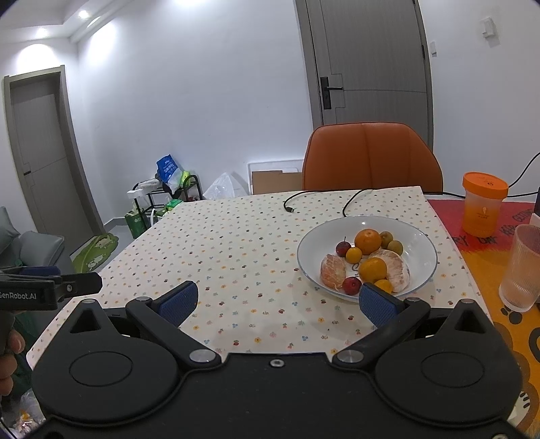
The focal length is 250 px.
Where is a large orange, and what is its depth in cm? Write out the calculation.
Position in the image: (368, 239)
Opposite edges: (359, 232), (377, 250)
Size in the image = √((377 − 359)² + (250 − 232)²) = 25 px
Real size ≈ 4.0 cm
Distance from the camera = focal length × real size / size in the image = 250 × 4.0 / 25 = 40.0 cm
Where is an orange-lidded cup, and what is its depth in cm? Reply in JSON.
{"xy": [486, 191], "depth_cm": 33.1}
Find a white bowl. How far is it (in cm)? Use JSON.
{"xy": [321, 239], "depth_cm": 41.0}
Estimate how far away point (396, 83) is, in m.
1.400
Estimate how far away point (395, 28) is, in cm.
120.2
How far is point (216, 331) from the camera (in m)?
0.294
